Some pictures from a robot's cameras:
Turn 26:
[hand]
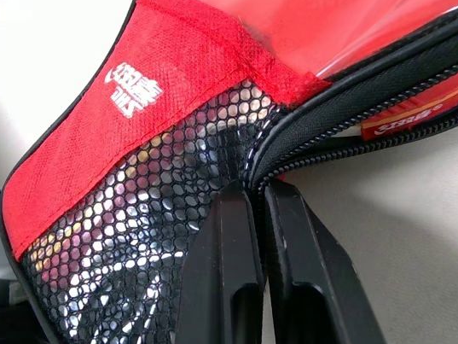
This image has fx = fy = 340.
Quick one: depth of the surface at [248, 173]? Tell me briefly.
I'd estimate 3.6 in.

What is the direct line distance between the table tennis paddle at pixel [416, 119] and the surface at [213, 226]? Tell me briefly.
I get 2.3 in.

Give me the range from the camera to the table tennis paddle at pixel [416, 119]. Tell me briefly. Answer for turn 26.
Depth: 3.4 in.

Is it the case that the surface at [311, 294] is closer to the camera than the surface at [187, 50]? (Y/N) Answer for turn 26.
Y

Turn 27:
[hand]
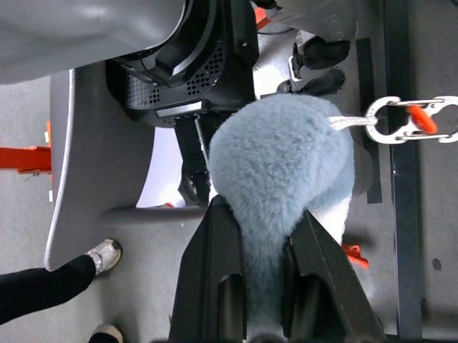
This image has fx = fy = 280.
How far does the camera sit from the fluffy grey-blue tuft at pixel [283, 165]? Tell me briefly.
The fluffy grey-blue tuft at pixel [283, 165] sits about 2.9 in away.

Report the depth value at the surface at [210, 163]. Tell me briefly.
Estimated at 3.3 in.

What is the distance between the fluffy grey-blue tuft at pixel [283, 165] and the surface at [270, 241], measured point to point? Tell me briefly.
Close to 0.8 in.

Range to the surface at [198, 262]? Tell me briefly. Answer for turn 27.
2.6 in.

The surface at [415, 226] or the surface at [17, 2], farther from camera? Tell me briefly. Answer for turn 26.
The surface at [17, 2] lies farther out.

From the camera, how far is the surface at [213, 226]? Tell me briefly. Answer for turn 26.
About 2.8 in.

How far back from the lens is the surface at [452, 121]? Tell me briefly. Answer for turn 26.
That's 3.4 in.

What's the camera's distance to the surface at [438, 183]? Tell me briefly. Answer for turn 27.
I'd say 26.0 in.

